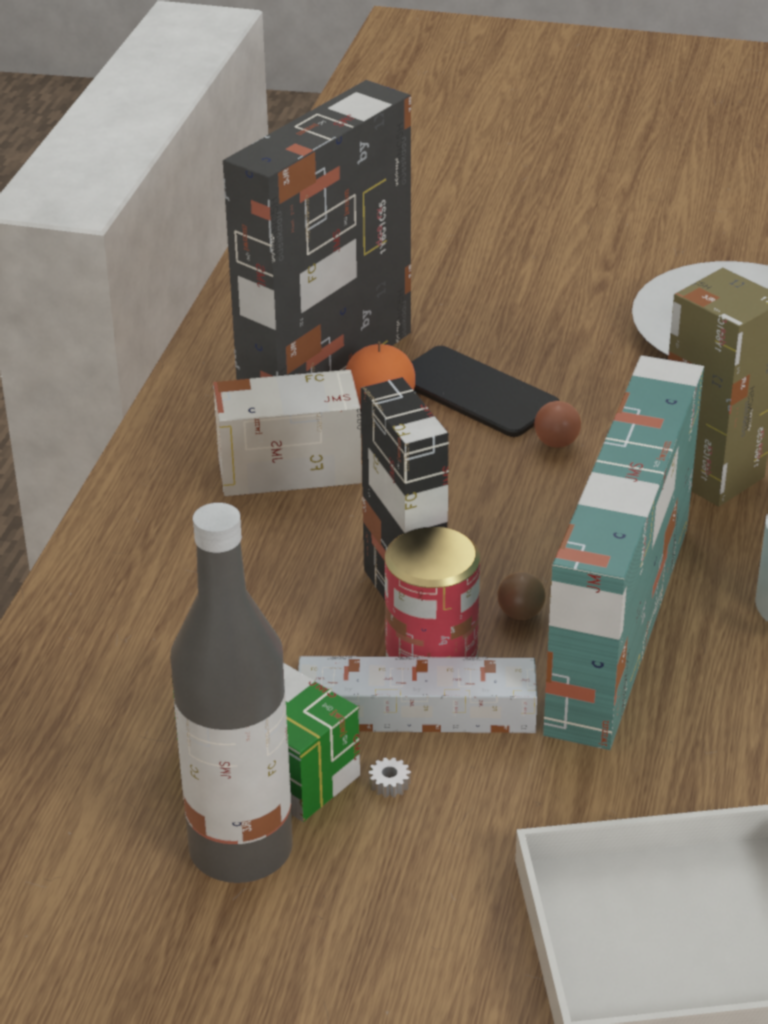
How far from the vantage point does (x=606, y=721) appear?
154.0 cm

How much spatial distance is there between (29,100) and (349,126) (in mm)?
2882

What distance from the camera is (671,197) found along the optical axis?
2249 millimetres

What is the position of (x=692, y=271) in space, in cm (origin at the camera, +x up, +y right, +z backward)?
(24.7, 31.7, -208.7)

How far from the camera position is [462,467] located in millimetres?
1851

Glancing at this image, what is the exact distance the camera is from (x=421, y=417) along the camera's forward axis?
1.58m

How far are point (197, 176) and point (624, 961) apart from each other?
5.639ft

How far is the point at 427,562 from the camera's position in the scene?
1.57 m

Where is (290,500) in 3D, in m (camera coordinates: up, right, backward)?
(0.010, -0.083, -1.813)

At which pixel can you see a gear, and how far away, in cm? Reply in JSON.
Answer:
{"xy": [392, 783], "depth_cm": 151.5}

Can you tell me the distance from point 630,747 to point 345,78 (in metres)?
1.20

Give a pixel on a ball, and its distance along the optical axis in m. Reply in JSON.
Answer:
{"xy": [557, 424], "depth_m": 1.845}

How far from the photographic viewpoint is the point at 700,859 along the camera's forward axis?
146.4 cm

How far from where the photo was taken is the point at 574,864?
1461 mm

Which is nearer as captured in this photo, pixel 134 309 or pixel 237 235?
pixel 237 235

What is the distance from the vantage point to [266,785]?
4.613ft

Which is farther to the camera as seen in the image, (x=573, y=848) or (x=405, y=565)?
(x=405, y=565)

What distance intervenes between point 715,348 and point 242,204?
431mm

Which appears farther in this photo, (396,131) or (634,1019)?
(396,131)
